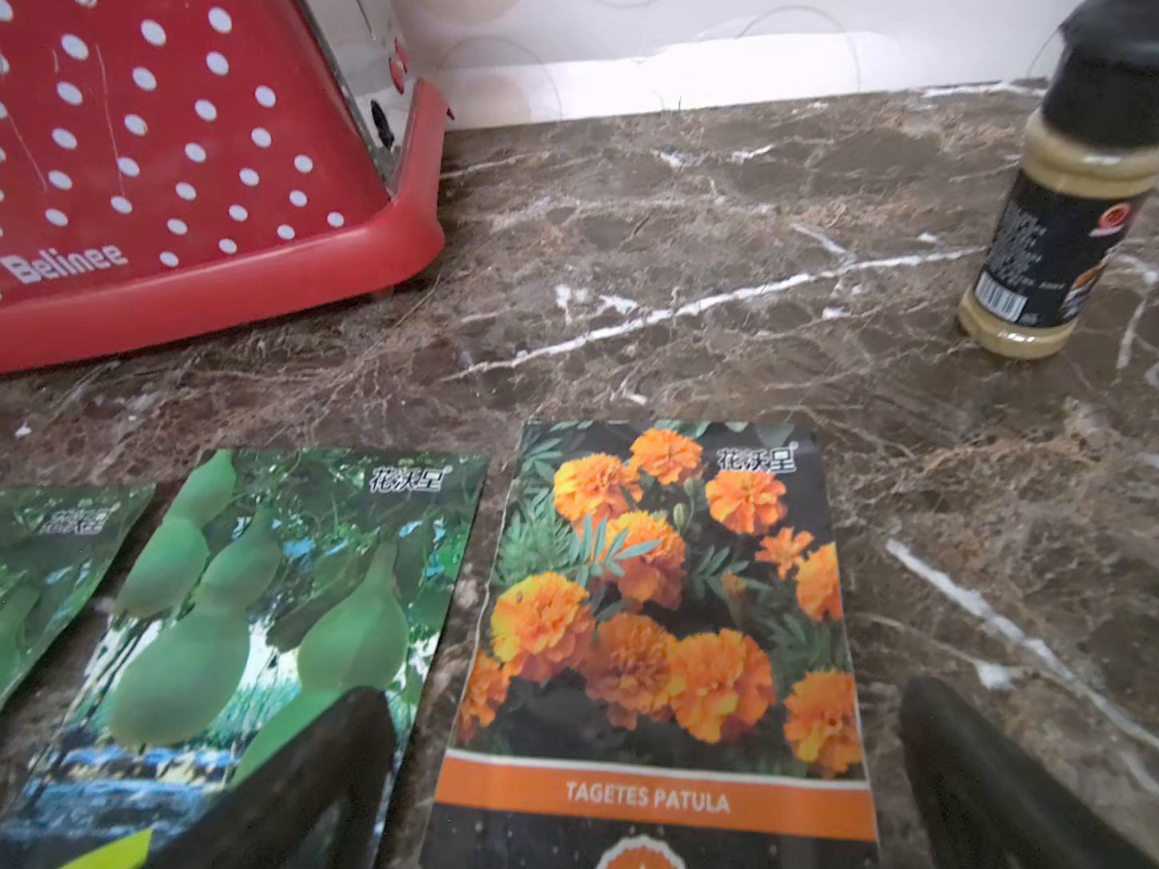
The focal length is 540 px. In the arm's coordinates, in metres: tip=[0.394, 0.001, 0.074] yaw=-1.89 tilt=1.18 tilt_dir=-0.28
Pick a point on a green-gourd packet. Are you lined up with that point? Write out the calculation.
Green-gourd packet: at (41, 539)
Spot straight below the gripper: (665, 773)
Error right in the image: about -0.231 m
Error up in the image: about 0.069 m
Image right, in the arm's axes = (cos(yaw), sin(yaw)) = (cos(-1.89), sin(-1.89)) = (-0.314, -0.949)
Image up, in the arm's axes = (-sin(yaw), cos(yaw)) = (0.949, -0.314)
Move = error right * image right + error up * image up = -0.231 * (-0.314, -0.949) + 0.069 * (0.949, -0.314) = (0.138, 0.198) m
Target = tip + move = (0.394, 0.001) + (0.138, 0.198) = (0.532, 0.199) m
Distance to move = sqrt(0.138^2 + 0.198^2) = 0.241 m
Lined up (within 0.02 m)? 0.241 >= 0.02, so no
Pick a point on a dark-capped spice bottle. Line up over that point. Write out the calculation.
Dark-capped spice bottle: at (1155, 39)
Spot straight below the gripper: (665, 773)
Error right in the image: about 0.133 m
Error up in the image: about 0.131 m
Image right, in the arm's axes = (cos(yaw), sin(yaw)) = (cos(-1.89), sin(-1.89)) = (-0.314, -0.949)
Image up, in the arm's axes = (-sin(yaw), cos(yaw)) = (0.949, -0.314)
Move = error right * image right + error up * image up = 0.133 * (-0.314, -0.949) + 0.131 * (0.949, -0.314) = (0.083, -0.167) m
Target = tip + move = (0.394, 0.001) + (0.083, -0.167) = (0.477, -0.166) m
Distance to move = sqrt(0.083^2 + (-0.167)^2) = 0.186 m
Lined up to begin with (within 0.02 m)? 0.186 >= 0.02, so no
